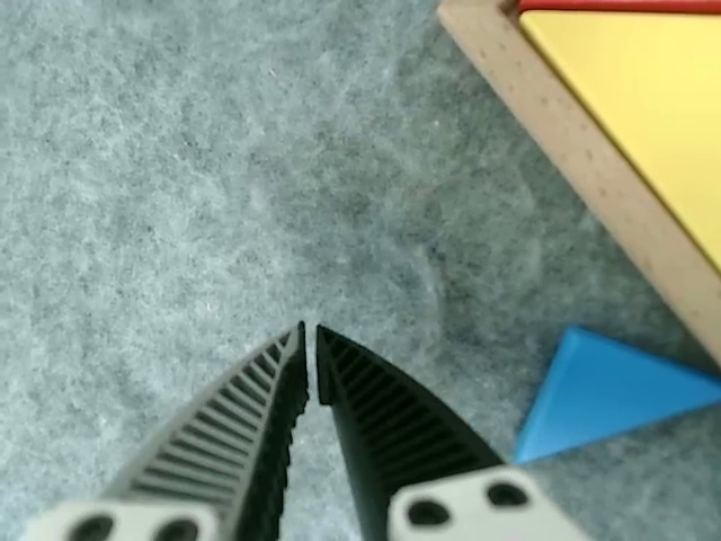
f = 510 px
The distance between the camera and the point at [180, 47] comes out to 143 millimeters.
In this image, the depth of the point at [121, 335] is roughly 163 millimeters.
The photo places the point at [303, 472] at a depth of 152 millimeters.
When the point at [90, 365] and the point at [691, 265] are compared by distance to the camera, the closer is the point at [691, 265].
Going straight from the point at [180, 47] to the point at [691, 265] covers 139 millimeters.
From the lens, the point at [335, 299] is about 146 millimeters away.
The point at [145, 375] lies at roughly 163 millimeters from the camera.
